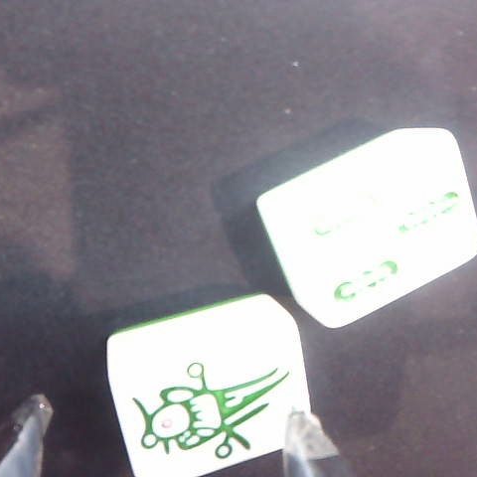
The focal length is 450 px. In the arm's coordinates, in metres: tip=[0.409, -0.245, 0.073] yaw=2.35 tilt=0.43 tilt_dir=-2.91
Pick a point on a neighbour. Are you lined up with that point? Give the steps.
Neighbour: pixel (371, 223)
Where the gripper would land: (158, 407)
Gap right in the picture ≈ 0.048 m
Gap up in the picture ≈ 0.041 m
Picture right, in the arm's axes = (cos(yaw), sin(yaw)) = (cos(2.35), sin(2.35)) = (-0.703, 0.711)
Picture up, in the arm's axes = (-sin(yaw), cos(yaw)) = (-0.711, -0.703)
Move = gap right × picture right + gap up × picture up = 0.048 × (-0.703, 0.711) + 0.041 × (-0.711, -0.703) = (-0.063, 0.005) m
Target = tip + move = (0.409, -0.245) + (-0.063, 0.005) = (0.346, -0.240) m
Length of the move = √((-0.063)² + 0.005²) = 0.063 m
Lined up (within 0.02 m)? 0.063 ≥ 0.02, so no
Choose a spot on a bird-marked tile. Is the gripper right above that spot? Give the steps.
Bird-marked tile: pixel (208, 397)
Where the gripper would land: (158, 407)
Gap right in the picture ≈ 0.011 m
Gap up in the picture ≈ 0.001 m
Picture right, in the arm's axes = (cos(yaw), sin(yaw)) = (cos(2.35), sin(2.35)) = (-0.703, 0.711)
Picture up, in the arm's axes = (-sin(yaw), cos(yaw)) = (-0.711, -0.703)
Move = gap right × picture right + gap up × picture up = 0.011 × (-0.703, 0.711) + 0.001 × (-0.711, -0.703) = (-0.008, 0.007) m
Target = tip + move = (0.409, -0.245) + (-0.008, 0.007) = (0.401, -0.238) m
Length of the move = √((-0.008)² + 0.007²) = 0.011 m
Lined up (within 0.02 m)? 0.011 < 0.02, so yes
